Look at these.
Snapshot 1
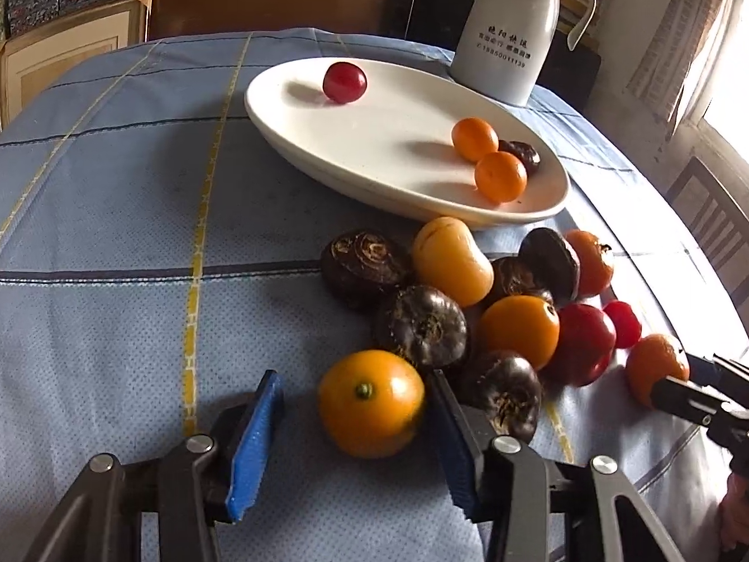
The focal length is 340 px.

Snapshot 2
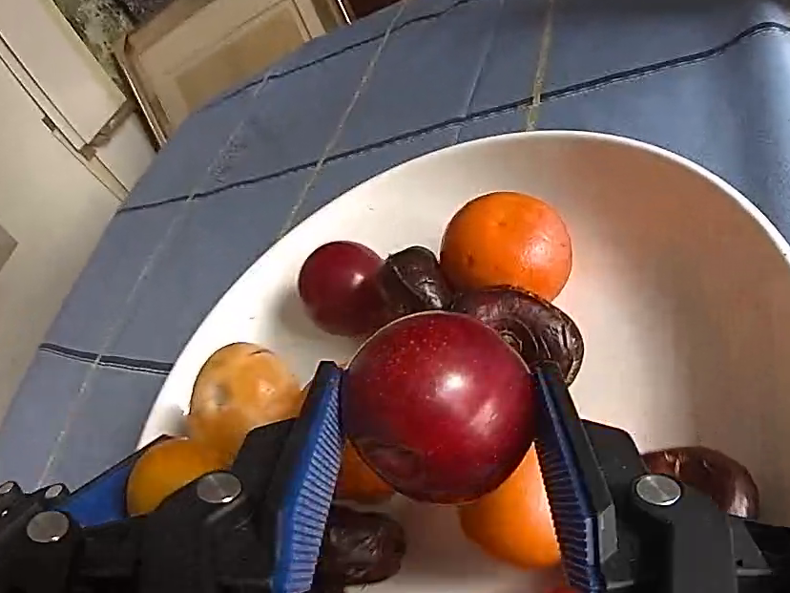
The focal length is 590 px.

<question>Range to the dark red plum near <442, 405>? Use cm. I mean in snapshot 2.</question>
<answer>Approximately 11 cm</answer>
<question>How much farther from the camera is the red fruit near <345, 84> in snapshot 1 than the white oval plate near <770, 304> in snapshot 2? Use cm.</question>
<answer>11 cm</answer>
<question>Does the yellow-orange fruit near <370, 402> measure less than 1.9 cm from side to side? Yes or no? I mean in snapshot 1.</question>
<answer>No</answer>
